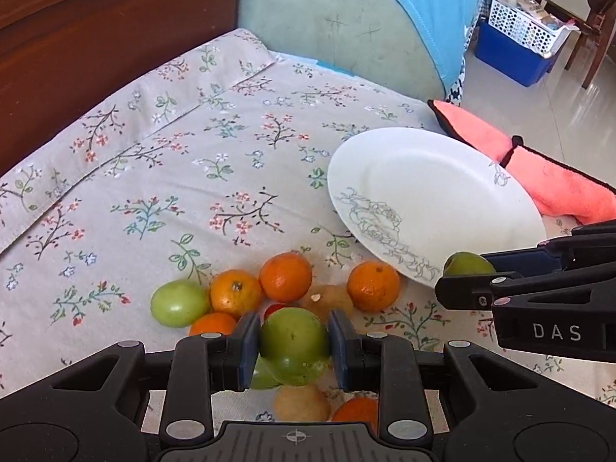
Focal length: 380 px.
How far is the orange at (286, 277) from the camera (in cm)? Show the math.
Physical span: about 3.2 cm
Edges: (260, 284), (311, 271)
Apparent span = sqrt((311 - 260)^2 + (284 - 271)^2) = 53 px
Depth = focal length * physical span / apparent span = 380 * 3.2 / 53 = 22.9 cm
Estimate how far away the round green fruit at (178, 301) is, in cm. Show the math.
Physical span: about 2.7 cm
Edges: (172, 282), (187, 326)
Apparent span = sqrt((187 - 172)^2 + (326 - 282)^2) = 46 px
Depth = focal length * physical span / apparent span = 380 * 2.7 / 46 = 22.3 cm
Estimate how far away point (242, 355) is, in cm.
10.8
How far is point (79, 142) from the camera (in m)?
0.280
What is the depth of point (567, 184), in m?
0.332
